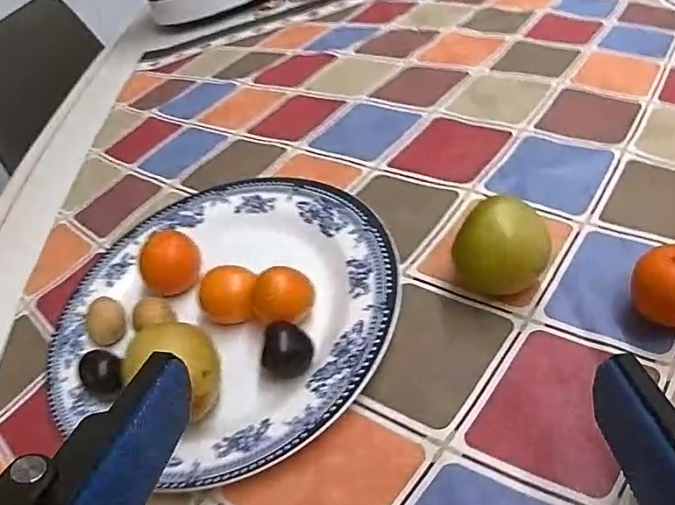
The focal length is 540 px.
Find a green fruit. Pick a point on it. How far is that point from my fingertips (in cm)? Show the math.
Where the fingertips would meet: pixel (391, 353), depth: about 13.1 cm
Green fruit: pixel (502, 250), depth: about 24.1 cm
Forward = object depth - fingertip depth = 24.1 - 13.1 = 11.0 cm
Right of the fingertips: about 5.0 cm
Down from the fingertips: about -1.8 cm
Total distance = sqrt(forward^2 + right^2 + down^2) = sqrt(11.0^2 + 5.0^2 + (-1.8)^2) = 12.2 cm
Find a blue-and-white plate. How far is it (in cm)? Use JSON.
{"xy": [264, 222], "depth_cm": 33.8}
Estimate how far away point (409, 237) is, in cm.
31.3
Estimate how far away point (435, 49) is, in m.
0.506
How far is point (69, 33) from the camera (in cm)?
86.5
